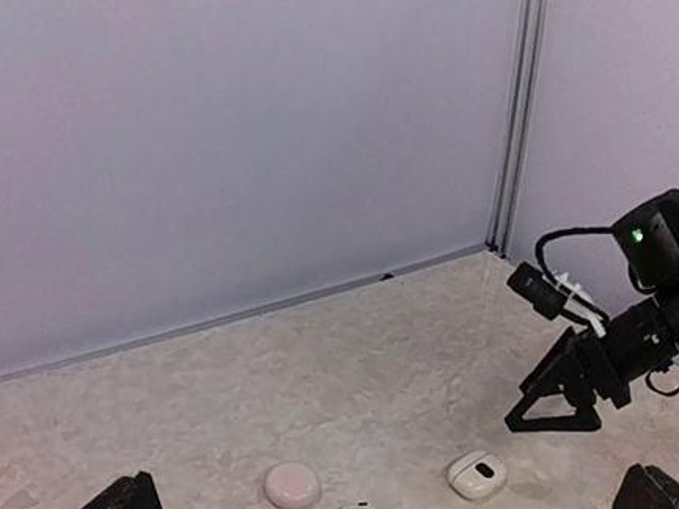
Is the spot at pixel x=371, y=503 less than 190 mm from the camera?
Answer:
no
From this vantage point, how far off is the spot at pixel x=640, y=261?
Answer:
405 mm
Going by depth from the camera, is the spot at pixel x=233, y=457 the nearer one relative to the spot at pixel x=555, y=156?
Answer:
yes
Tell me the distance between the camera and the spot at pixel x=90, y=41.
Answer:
517 mm
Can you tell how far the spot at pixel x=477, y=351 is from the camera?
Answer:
684 mm
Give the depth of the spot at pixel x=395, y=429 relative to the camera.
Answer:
560 mm
